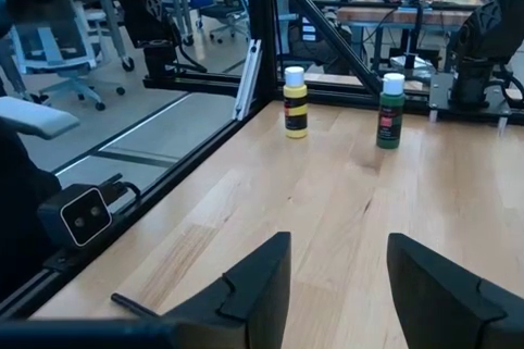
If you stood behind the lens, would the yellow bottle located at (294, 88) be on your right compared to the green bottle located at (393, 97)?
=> no
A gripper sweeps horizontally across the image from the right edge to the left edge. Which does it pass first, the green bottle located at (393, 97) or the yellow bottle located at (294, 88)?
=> the green bottle
